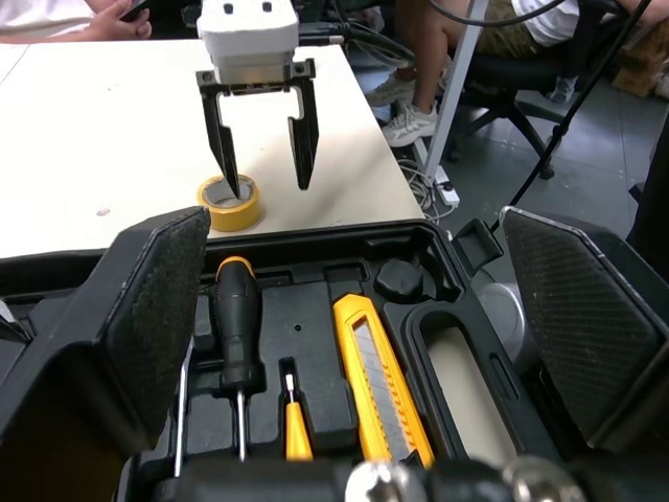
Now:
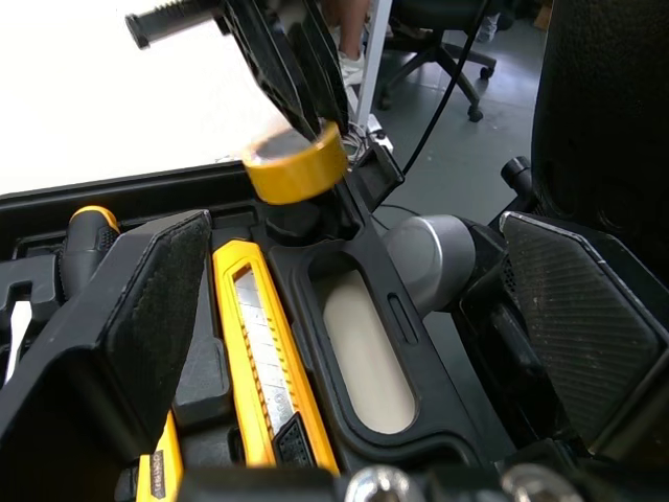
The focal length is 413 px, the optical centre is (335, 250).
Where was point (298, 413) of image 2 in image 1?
[416, 451]
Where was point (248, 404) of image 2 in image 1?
[373, 438]
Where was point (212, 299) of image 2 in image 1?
[337, 345]
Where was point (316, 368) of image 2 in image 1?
[429, 414]
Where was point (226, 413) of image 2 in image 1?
[353, 444]
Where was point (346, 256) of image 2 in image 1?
[450, 317]
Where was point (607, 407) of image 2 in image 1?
on the gripper
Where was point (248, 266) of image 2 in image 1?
[364, 318]
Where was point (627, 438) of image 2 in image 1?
on the gripper
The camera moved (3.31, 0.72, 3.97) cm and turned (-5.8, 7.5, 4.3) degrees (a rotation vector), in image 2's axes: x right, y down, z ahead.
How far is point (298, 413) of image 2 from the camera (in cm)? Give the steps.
Same point in image 1: (416, 451)
Lens distortion: small
Corrected for the turn = (416, 451) rotated by (5.8, -7.5, -4.3) degrees = (371, 394)
Disparity in x = 371 - 298 = 73 px
Pixels from centre = 371 - 335 = 36 px
Depth = (focal length * move right - pixels from centre * move ahead) / disparity = (413 * 3.31 - 36 * 3.97) / 73 = (1367.03 - 142.92) / 73 = 1224.11 / 73 = 16.8 cm
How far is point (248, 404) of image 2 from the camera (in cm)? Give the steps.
Same point in image 1: (373, 438)
Lens distortion: small
Corrected for the turn = (373, 438) rotated by (5.8, -7.5, -4.3) degrees = (330, 388)
Disparity in x = 330 - 248 = 82 px
Pixels from centre = 330 - 335 = -5 px
Depth = (focal length * move right - pixels from centre * move ahead) / disparity = (413 * 3.31 - (-5) * 3.97) / 82 = (1367.03 - (-19.85)) / 82 = 1386.88 / 82 = 16.9 cm
